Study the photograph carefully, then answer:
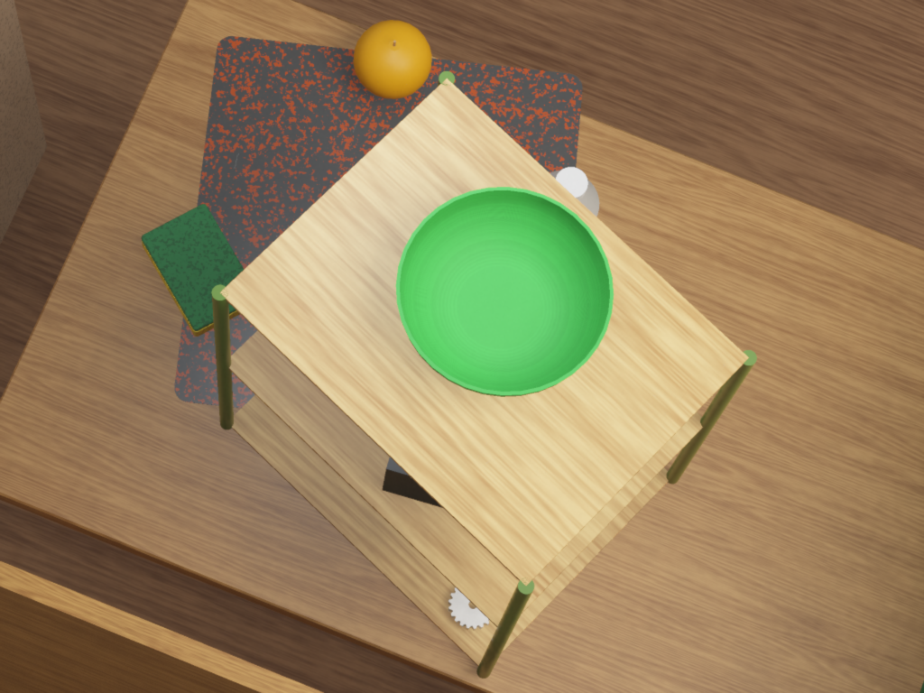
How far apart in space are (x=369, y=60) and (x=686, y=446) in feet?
1.65

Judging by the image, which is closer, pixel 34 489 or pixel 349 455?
pixel 349 455

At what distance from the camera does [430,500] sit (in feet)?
7.51

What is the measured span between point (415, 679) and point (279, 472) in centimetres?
83.5

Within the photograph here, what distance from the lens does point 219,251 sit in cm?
255.0

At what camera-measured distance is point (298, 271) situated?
2.14 m

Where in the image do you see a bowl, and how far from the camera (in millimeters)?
(504, 291), 2140 millimeters

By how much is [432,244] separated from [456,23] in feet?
4.78

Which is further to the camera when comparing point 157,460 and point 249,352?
point 157,460

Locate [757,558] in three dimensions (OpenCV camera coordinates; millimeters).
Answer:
(285, 204, 2530)

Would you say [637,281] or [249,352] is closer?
[637,281]

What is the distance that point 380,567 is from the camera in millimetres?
2495

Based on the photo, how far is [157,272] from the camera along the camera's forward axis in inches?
100.92

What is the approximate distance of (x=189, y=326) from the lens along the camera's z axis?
2.54 metres

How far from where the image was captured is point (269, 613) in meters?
3.29

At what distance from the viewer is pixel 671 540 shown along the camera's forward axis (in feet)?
8.30

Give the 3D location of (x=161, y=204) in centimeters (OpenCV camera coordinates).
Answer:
(-29.5, -14.0, 258.7)

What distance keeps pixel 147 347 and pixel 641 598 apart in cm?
53.4
